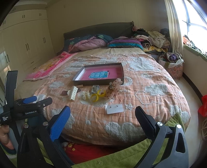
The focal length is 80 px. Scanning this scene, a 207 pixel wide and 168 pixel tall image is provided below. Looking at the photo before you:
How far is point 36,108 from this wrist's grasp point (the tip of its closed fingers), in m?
0.141

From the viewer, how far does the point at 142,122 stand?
0.286 feet

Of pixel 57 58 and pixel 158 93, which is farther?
pixel 57 58

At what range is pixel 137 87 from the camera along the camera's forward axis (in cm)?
38.0

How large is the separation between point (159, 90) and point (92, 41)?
4.784ft

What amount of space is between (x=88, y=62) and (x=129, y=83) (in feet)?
1.732

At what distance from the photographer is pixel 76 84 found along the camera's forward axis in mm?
459

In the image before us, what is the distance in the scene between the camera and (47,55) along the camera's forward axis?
2240 mm

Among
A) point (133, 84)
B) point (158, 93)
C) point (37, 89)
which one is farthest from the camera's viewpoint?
point (37, 89)

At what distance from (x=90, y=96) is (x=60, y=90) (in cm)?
21.8

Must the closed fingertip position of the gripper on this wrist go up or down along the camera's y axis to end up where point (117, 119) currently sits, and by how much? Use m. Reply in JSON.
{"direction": "down", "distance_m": 0.092}

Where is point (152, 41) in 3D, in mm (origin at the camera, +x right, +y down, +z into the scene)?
(1102, -959, 1329)

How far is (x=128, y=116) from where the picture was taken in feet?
0.885

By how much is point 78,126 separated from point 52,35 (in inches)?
128.94

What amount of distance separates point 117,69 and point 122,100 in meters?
0.301

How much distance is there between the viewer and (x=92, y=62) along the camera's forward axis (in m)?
0.780

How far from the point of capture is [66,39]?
2063 millimetres

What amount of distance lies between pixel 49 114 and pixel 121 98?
1.243 ft

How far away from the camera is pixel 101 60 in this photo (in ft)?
2.539

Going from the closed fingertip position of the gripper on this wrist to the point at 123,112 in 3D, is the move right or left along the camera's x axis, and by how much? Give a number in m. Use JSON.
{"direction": "right", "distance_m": 0.076}

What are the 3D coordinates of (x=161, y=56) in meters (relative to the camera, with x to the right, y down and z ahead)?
(1.230, -0.598, 1.246)

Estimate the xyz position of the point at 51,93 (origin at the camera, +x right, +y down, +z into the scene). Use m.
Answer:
(-0.333, 0.056, 0.439)

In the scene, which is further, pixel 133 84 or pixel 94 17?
pixel 94 17

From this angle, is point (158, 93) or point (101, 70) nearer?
point (158, 93)

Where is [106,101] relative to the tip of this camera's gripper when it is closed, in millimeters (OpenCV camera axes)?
(13, 37, 218)

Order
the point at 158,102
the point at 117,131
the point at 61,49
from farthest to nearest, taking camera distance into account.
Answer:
the point at 61,49
the point at 158,102
the point at 117,131

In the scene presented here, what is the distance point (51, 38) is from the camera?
85.59 inches
